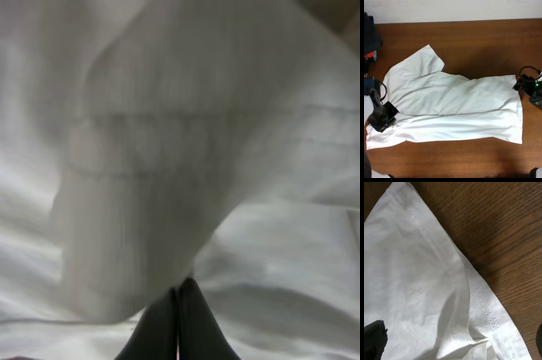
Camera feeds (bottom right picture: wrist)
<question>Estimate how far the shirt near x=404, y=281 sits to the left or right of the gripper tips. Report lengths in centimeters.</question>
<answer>Left by 5.8 centimeters</answer>
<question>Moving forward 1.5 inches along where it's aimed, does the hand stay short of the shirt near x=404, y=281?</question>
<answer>Yes</answer>
